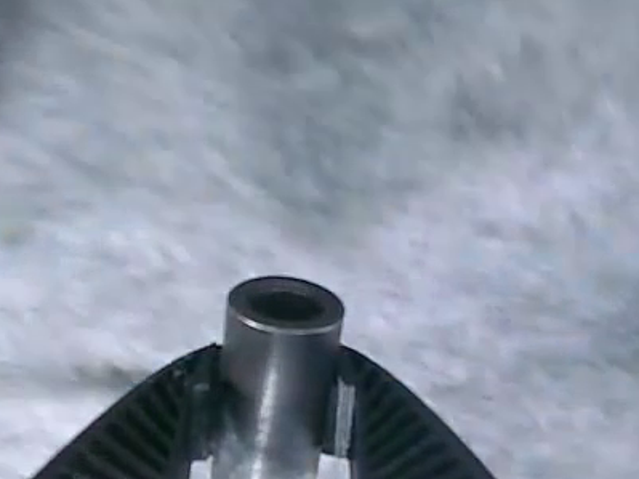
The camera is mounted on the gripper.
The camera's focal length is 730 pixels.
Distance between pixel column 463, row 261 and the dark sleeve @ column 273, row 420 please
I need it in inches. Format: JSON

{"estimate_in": 2.4}

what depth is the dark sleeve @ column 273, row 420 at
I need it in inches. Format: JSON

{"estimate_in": 4.4}

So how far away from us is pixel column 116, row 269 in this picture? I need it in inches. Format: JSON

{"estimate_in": 6.1}

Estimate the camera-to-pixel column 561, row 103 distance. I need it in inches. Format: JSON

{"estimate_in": 5.3}

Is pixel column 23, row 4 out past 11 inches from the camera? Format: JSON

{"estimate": false}

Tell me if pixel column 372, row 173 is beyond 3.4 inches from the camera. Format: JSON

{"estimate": true}

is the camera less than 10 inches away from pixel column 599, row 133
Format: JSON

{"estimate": true}

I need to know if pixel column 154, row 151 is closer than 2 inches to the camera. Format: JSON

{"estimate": false}

